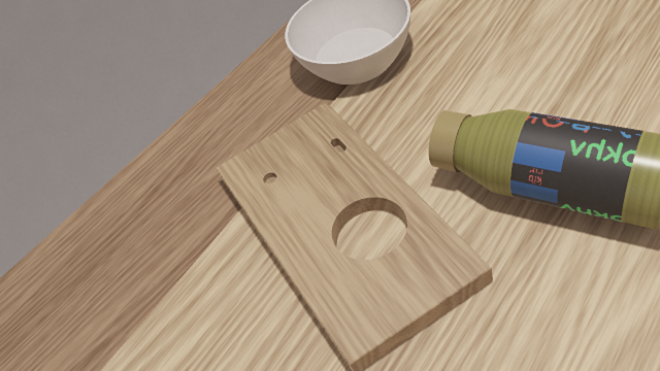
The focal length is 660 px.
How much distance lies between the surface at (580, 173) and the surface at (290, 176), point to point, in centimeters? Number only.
15.2
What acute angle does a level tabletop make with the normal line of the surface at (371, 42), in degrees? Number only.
90
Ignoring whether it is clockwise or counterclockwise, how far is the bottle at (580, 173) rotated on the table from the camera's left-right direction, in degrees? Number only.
28
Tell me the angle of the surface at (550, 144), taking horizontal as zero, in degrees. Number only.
21
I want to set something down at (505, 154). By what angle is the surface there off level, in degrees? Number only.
43
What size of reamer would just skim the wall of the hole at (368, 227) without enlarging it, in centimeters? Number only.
3.9
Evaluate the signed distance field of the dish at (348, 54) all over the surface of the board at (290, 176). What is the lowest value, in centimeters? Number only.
1.7
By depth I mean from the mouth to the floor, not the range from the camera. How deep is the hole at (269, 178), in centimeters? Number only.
0.4
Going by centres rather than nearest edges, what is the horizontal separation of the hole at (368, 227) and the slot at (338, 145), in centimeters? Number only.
6.3
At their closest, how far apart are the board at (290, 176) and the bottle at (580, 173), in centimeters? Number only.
1.5
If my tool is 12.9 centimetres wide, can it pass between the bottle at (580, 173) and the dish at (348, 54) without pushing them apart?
no
